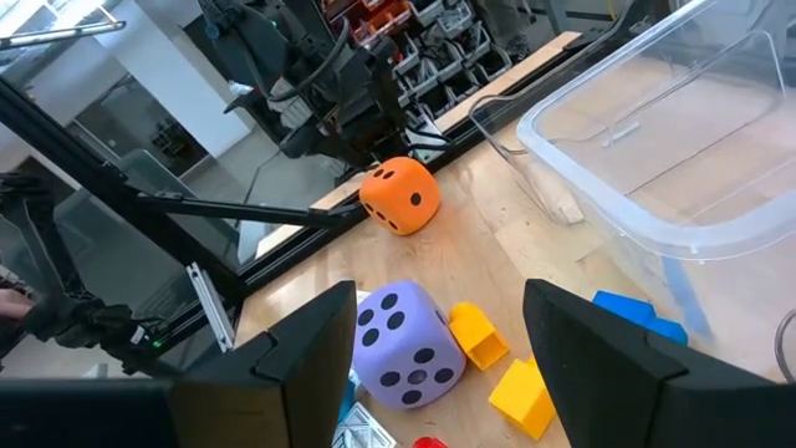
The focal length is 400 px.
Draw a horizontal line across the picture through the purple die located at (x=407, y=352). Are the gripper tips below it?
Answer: No.
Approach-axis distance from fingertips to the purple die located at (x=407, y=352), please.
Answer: The purple die located at (x=407, y=352) lies ahead of the gripper tips, along the gripper axis, by 16.3 centimeters.
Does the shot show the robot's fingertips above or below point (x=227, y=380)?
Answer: In the shot, the robot's fingertips are above point (x=227, y=380).
